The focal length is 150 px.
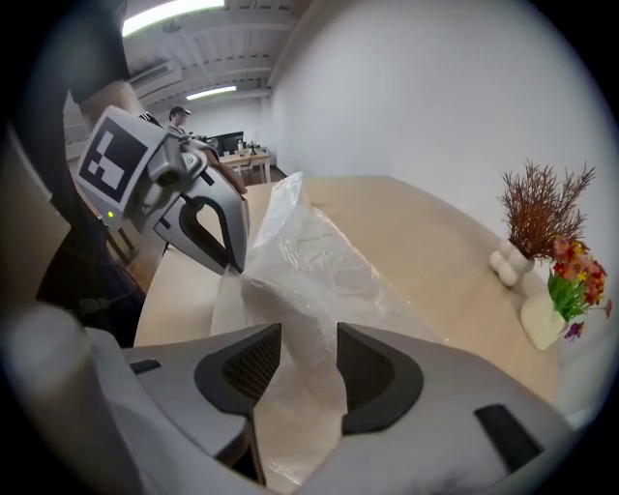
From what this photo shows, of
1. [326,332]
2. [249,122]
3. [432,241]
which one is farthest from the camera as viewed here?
[249,122]

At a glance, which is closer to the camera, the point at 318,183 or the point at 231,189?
the point at 231,189

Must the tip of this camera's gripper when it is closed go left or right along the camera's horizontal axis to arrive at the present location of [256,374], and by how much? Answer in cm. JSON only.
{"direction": "left", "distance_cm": 2.9}

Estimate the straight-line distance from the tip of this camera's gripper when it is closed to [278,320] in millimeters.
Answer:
60

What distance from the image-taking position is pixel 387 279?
0.680 ft

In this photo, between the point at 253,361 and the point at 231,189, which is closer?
the point at 253,361

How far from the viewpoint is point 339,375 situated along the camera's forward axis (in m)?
0.114

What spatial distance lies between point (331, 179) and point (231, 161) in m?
1.502

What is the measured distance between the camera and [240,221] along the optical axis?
134 millimetres

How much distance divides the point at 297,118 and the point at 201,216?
237.1cm

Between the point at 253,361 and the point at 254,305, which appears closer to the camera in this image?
the point at 253,361

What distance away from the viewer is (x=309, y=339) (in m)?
0.143

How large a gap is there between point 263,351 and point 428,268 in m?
0.284

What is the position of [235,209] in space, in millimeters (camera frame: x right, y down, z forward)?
(-73, -37, 127)

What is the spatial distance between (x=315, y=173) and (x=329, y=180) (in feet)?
4.404

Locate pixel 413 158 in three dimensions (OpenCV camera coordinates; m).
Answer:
(0.554, -0.494, 0.628)

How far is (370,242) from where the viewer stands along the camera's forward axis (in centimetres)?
27.9

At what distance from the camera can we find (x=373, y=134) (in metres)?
0.809

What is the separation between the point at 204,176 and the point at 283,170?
3.659m

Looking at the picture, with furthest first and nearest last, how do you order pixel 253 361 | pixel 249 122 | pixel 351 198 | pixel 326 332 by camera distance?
pixel 249 122
pixel 351 198
pixel 326 332
pixel 253 361

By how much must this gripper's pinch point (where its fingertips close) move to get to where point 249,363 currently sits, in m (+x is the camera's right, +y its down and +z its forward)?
(-0.029, 0.013, -0.039)

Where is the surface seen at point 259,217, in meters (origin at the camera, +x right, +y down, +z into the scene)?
(-0.131, -0.079, 0.350)

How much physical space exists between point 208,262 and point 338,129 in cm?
151.4

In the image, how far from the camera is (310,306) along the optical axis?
0.548 ft

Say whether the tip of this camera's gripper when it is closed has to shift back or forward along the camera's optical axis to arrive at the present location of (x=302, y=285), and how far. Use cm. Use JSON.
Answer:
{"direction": "forward", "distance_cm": 7.3}

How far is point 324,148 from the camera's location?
1429 mm

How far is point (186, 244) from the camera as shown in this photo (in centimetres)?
12.6
